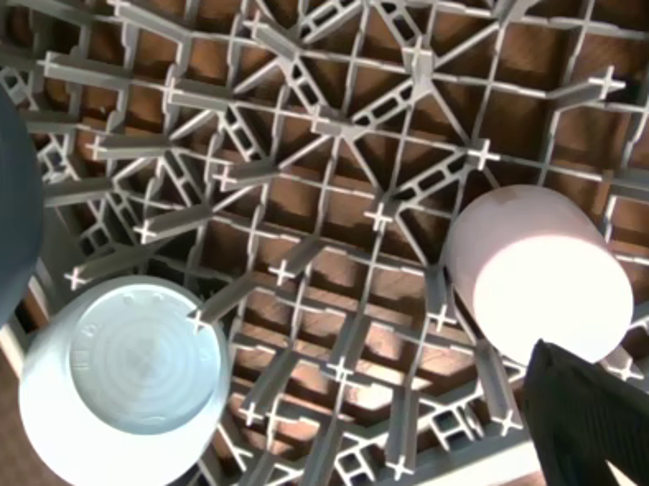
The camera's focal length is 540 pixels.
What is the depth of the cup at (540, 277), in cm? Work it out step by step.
Physical span ≈ 5.8 cm
Opposite edges: (477, 320), (601, 237)
Apparent span = sqrt((601 - 477)^2 + (320 - 237)^2) = 149 px
Depth = focal length * physical span / apparent span = 540 * 5.8 / 149 = 21.0 cm
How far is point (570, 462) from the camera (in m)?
0.078
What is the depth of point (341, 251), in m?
0.324
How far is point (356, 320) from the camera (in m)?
0.303
